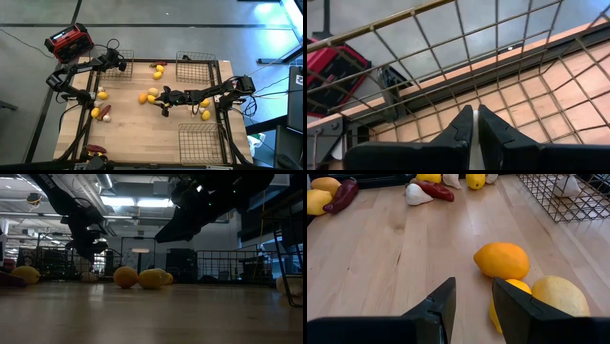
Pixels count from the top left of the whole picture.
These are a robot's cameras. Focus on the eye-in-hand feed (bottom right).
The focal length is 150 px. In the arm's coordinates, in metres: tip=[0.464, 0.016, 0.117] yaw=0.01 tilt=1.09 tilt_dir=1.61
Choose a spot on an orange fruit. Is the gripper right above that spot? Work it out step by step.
Orange fruit: pixel (502, 260)
Where the gripper would land: (471, 333)
Error right in the picture: about 0.044 m
Error up in the picture: about 0.077 m
Picture right, in the arm's axes = (cos(yaw), sin(yaw)) = (cos(0.01), sin(0.01)) = (1.000, 0.010)
Picture up, in the arm's axes = (-sin(yaw), cos(yaw)) = (-0.010, 1.000)
Move = error right * picture right + error up * picture up = 0.044 * (1.000, 0.010) + 0.077 * (-0.010, 1.000) = (0.043, 0.077) m
Goal = tip + move = (0.464, 0.016) + (0.043, 0.077) = (0.507, 0.093) m
Length of the move = sqrt(0.043^2 + 0.077^2) = 0.088 m
Lined up (within 0.02 m)? 0.088 >= 0.02, so no
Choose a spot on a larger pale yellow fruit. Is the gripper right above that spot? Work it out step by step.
Larger pale yellow fruit: pixel (560, 295)
Where the gripper would land: (471, 333)
Error right in the picture: about 0.097 m
Error up in the picture: about 0.022 m
Picture right, in the arm's axes = (cos(yaw), sin(yaw)) = (cos(0.01), sin(0.01)) = (1.000, 0.010)
Picture up, in the arm's axes = (-sin(yaw), cos(yaw)) = (-0.010, 1.000)
Move = error right * picture right + error up * picture up = 0.097 * (1.000, 0.010) + 0.022 * (-0.010, 1.000) = (0.097, 0.023) m
Goal = tip + move = (0.464, 0.016) + (0.097, 0.023) = (0.561, 0.039) m
Length of the move = sqrt(0.097^2 + 0.023^2) = 0.100 m
Lined up (within 0.02 m)? 0.100 >= 0.02, so no
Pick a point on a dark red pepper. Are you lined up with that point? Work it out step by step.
Dark red pepper: pixel (433, 189)
Where the gripper would land: (471, 333)
Error right in the picture: about -0.078 m
Error up in the picture: about 0.325 m
Picture right, in the arm's axes = (cos(yaw), sin(yaw)) = (cos(0.01), sin(0.01)) = (1.000, 0.010)
Picture up, in the arm's axes = (-sin(yaw), cos(yaw)) = (-0.010, 1.000)
Move = error right * picture right + error up * picture up = -0.078 * (1.000, 0.010) + 0.325 * (-0.010, 1.000) = (-0.081, 0.324) m
Goal = tip + move = (0.464, 0.016) + (-0.081, 0.324) = (0.383, 0.340) m
Length of the move = sqrt((-0.081)^2 + 0.324^2) = 0.334 m
Lined up (within 0.02 m)? 0.334 >= 0.02, so no
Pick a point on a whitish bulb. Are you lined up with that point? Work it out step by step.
Whitish bulb: pixel (416, 194)
Where the gripper would land: (471, 333)
Error right in the picture: about -0.116 m
Error up in the picture: about 0.296 m
Picture right, in the arm's axes = (cos(yaw), sin(yaw)) = (cos(0.01), sin(0.01)) = (1.000, 0.010)
Picture up, in the arm's axes = (-sin(yaw), cos(yaw)) = (-0.010, 1.000)
Move = error right * picture right + error up * picture up = -0.116 * (1.000, 0.010) + 0.296 * (-0.010, 1.000) = (-0.119, 0.295) m
Goal = tip + move = (0.464, 0.016) + (-0.119, 0.295) = (0.345, 0.311) m
Length of the move = sqrt((-0.119)^2 + 0.295^2) = 0.318 m
Lined up (within 0.02 m)? 0.318 >= 0.02, so no
